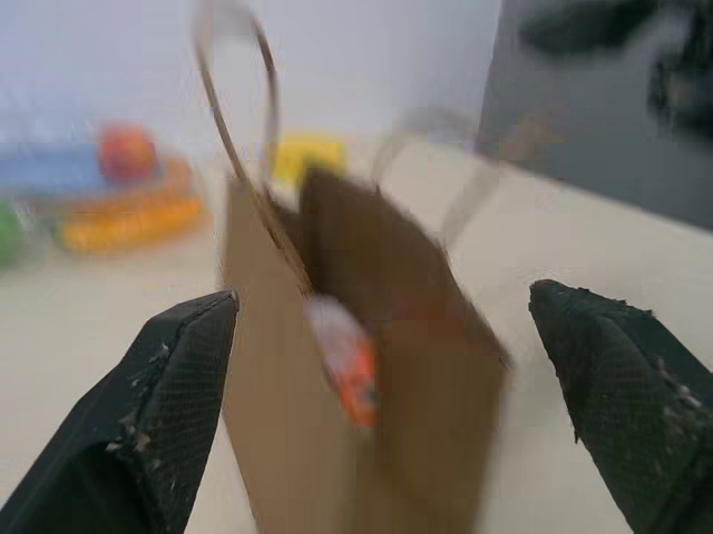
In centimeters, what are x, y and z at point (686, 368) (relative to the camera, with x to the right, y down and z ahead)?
(4.9, 1.5, 6.5)

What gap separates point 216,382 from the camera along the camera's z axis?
0.088m

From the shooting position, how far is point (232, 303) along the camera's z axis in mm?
100

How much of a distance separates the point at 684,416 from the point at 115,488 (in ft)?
0.252

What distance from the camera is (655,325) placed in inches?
2.84

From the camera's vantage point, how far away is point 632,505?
70mm

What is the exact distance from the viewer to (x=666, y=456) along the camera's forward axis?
62 mm

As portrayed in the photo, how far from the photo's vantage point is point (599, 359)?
0.247 ft

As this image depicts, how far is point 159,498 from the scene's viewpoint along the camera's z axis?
6.3 cm

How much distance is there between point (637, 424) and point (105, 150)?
67.7 cm

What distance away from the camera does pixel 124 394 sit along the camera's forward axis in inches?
2.39

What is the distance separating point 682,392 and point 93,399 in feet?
0.271

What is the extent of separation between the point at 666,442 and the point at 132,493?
0.075 m

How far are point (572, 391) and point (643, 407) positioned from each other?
21mm

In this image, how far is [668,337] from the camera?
0.070m

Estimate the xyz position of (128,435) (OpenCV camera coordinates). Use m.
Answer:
(-0.029, 0.022, 0.056)

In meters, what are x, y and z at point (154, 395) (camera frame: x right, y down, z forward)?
(-0.028, 0.018, 0.061)

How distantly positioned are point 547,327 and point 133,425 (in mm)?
81
